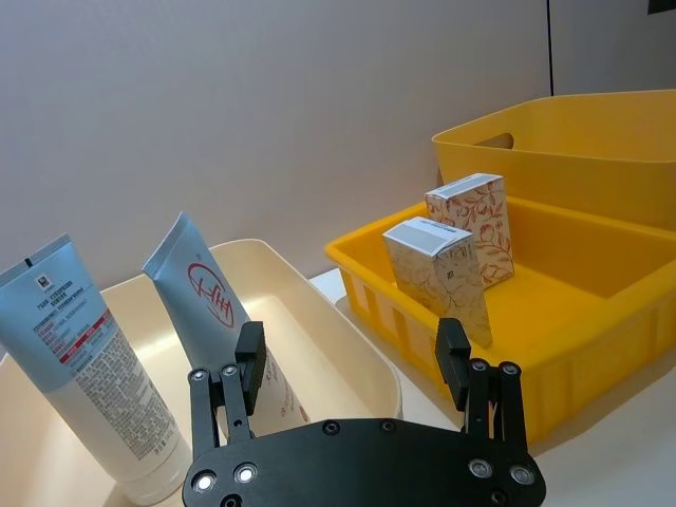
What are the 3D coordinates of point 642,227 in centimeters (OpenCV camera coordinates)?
(21.7, -2.0, 29.2)

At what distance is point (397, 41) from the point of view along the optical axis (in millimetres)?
465

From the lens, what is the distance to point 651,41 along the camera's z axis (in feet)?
1.957

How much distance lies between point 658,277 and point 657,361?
0.072m

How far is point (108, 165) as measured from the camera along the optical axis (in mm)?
401

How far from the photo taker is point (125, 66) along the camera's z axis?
1.246 feet

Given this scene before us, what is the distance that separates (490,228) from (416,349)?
0.453ft

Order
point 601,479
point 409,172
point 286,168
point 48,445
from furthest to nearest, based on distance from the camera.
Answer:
point 409,172
point 286,168
point 48,445
point 601,479

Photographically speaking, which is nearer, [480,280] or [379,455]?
[379,455]

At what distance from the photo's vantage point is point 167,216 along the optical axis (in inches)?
17.14

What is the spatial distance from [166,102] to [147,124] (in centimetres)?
2.8

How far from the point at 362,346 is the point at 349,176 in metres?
0.284

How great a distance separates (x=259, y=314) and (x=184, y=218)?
0.820 feet

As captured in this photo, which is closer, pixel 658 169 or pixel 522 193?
pixel 658 169

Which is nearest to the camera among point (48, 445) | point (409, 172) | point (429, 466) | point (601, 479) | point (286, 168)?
point (429, 466)

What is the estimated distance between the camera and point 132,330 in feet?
1.454

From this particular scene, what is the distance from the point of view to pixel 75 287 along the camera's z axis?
0.247 m

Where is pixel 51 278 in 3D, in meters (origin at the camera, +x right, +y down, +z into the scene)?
(-0.163, 0.013, 0.235)

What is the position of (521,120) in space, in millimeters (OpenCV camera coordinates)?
(247, -180, 554)

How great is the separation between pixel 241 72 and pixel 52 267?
0.271 meters

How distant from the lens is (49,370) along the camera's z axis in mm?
216

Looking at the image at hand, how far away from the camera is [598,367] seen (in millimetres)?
242

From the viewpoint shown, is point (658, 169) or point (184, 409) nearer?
point (658, 169)
